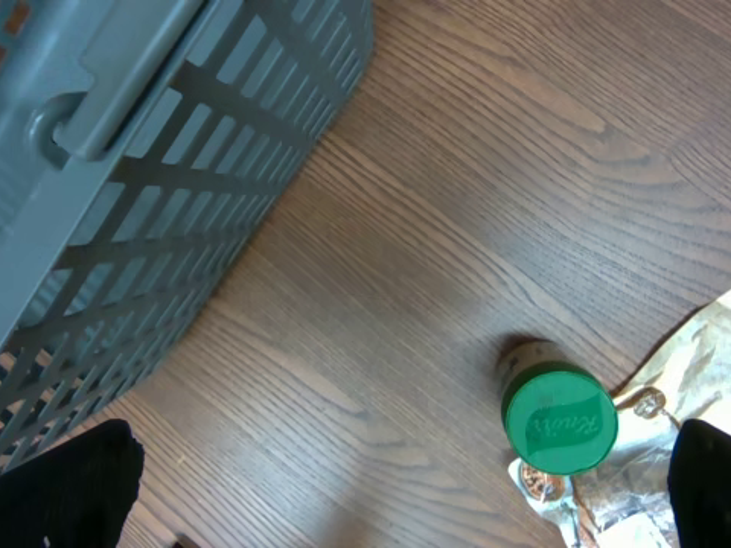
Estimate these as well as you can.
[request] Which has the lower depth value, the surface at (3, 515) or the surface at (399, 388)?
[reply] the surface at (3, 515)
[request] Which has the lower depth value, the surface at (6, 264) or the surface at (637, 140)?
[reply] the surface at (6, 264)
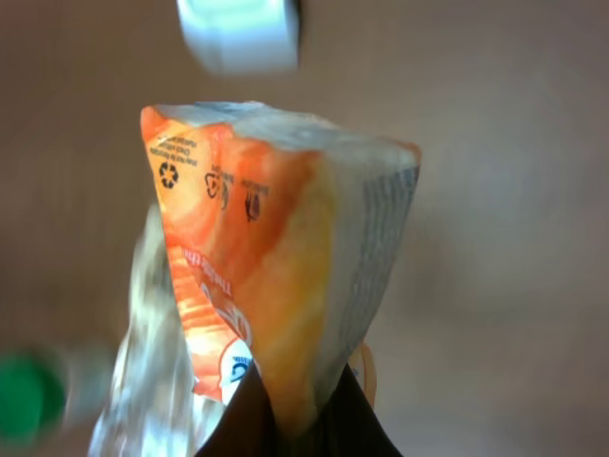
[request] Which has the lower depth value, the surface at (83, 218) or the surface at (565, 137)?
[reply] the surface at (565, 137)
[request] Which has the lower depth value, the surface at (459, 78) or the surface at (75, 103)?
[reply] the surface at (459, 78)
